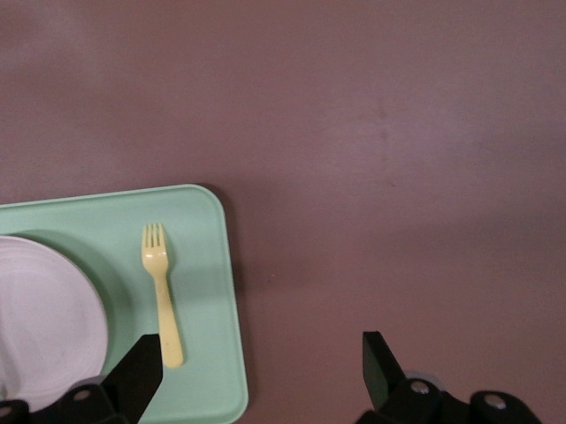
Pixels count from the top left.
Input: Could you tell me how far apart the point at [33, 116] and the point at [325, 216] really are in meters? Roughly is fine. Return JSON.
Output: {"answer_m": 0.31}
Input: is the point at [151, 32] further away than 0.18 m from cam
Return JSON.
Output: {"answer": true}
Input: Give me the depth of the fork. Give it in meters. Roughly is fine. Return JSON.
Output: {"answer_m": 0.36}
